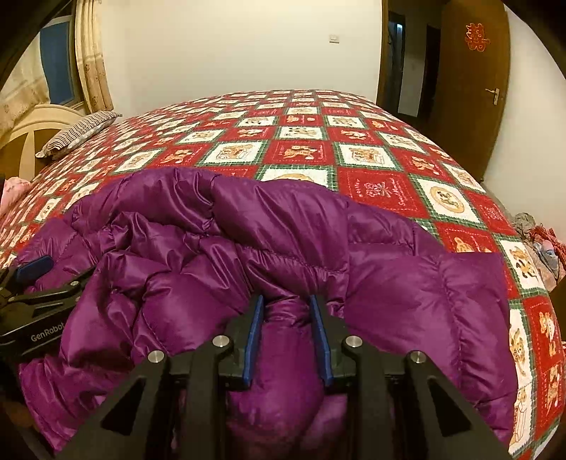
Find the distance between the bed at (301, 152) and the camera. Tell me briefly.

Around 276 mm.

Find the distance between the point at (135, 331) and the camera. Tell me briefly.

Around 97 mm.

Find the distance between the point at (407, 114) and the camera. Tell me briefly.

Around 2858 mm.

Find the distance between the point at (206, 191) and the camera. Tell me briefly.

Around 144 mm.

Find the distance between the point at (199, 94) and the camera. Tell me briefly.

Around 1516 mm.

